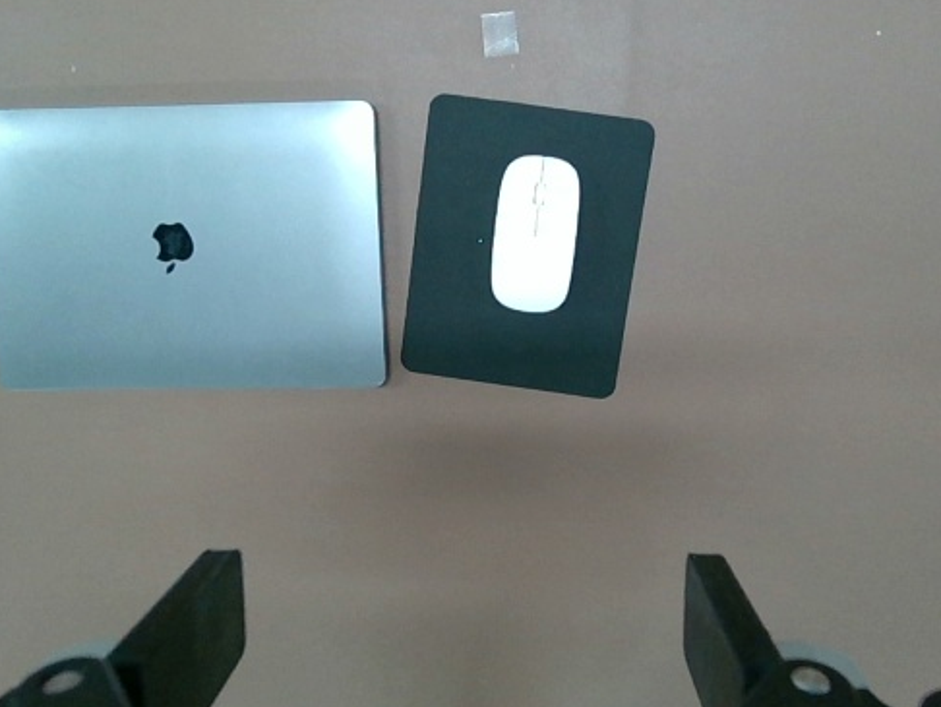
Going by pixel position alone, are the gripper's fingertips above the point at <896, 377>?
no
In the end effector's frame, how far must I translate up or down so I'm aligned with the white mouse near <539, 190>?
up: 4 inches
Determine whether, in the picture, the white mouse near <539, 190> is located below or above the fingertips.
above
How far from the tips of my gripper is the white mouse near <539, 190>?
16 inches
